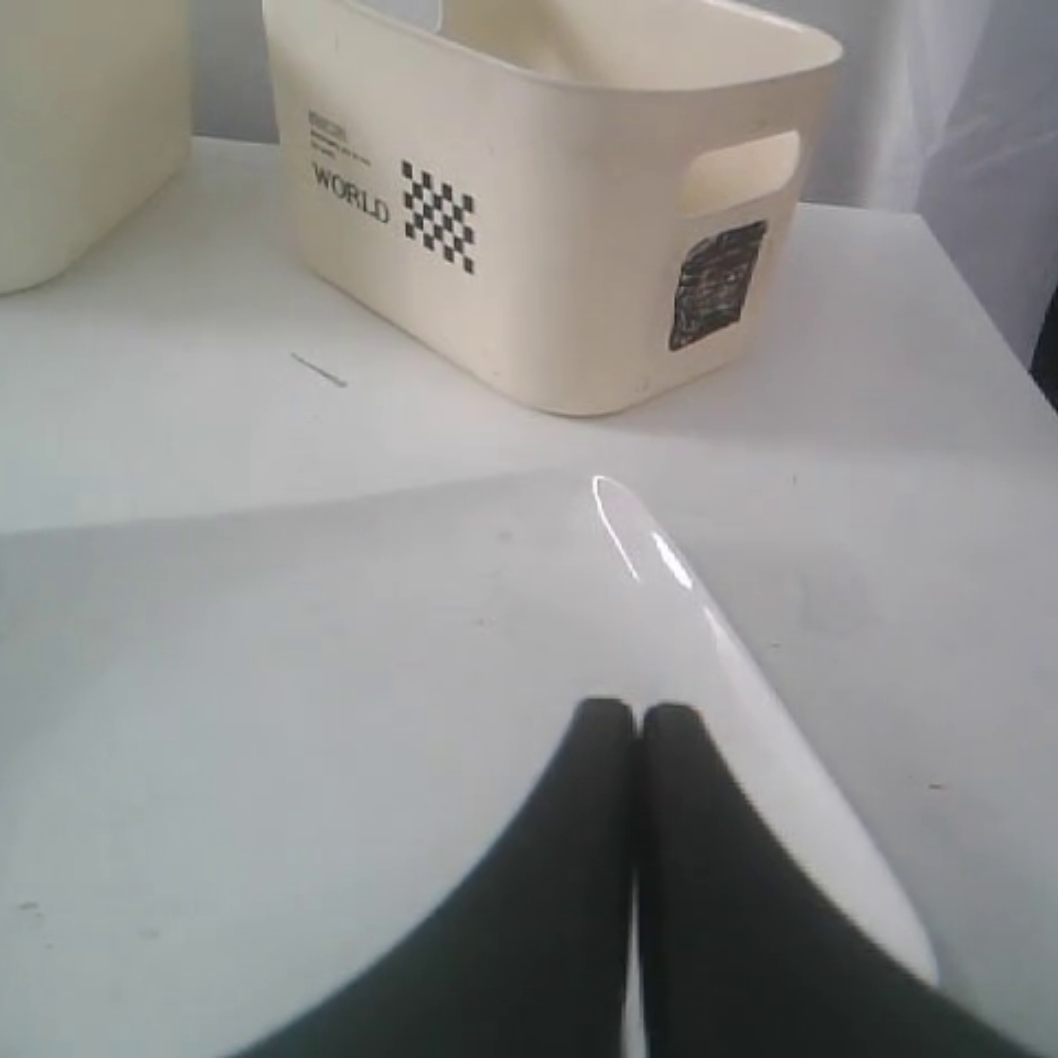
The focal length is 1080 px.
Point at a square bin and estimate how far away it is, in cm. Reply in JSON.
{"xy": [552, 188], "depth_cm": 39.3}
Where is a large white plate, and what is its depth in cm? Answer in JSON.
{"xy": [265, 706], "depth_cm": 32.4}
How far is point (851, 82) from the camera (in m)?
0.803
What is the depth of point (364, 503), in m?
0.402
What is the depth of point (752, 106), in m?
0.409
